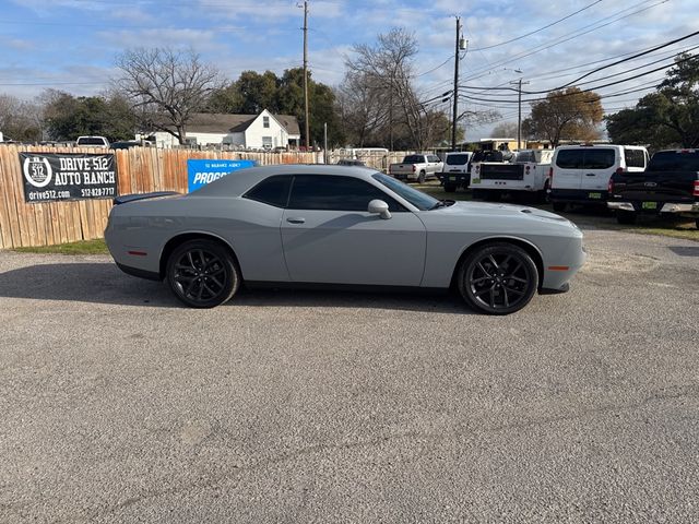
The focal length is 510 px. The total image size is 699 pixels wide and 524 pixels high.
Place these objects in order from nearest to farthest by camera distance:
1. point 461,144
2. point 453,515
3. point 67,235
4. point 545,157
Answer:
1. point 453,515
2. point 67,235
3. point 545,157
4. point 461,144

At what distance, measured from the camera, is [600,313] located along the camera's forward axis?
5.24m

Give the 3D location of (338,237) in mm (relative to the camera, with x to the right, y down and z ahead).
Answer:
(-117, -251, 5195)

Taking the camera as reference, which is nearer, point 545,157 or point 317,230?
point 317,230

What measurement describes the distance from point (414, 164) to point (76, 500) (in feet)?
93.2

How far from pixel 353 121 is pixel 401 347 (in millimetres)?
65973

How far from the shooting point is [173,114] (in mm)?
49188

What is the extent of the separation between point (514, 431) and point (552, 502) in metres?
0.64

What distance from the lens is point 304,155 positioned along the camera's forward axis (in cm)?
1878

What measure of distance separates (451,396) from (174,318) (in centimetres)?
305

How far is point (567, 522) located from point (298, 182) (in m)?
4.04

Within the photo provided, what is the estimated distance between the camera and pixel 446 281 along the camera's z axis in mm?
5211

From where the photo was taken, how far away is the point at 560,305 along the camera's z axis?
5516 mm

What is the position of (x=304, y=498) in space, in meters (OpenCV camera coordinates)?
(-0.22, 1.16, 2.50)

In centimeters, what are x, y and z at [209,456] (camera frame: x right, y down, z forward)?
(-78, 109, 284)

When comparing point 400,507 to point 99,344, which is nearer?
point 400,507

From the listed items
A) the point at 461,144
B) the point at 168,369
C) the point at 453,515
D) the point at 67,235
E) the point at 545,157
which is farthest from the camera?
the point at 461,144

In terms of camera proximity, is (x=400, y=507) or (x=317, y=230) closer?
(x=400, y=507)

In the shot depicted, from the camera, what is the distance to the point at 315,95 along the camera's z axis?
6906 cm

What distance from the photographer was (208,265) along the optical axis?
546 centimetres

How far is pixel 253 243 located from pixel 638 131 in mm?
47782

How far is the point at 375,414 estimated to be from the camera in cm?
329

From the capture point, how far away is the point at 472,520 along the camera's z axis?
2332mm
